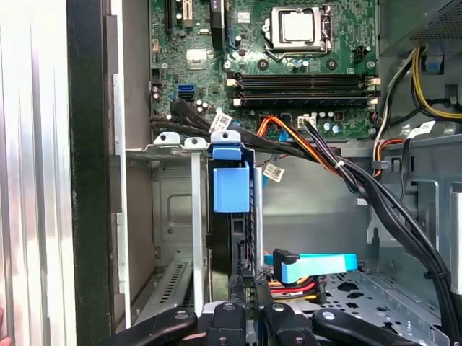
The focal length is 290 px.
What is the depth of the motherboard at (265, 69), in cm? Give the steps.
True size ~ 24.2 cm
Opposite edges: (151, 69), (375, 69)
Apparent size = 375 - 151 = 224 px
Depth = focal length * true size / apparent size = 290 * 24.2 / 224 = 31.3 cm
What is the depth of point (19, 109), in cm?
31.8
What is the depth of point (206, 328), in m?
0.10
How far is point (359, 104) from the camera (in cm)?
30.1
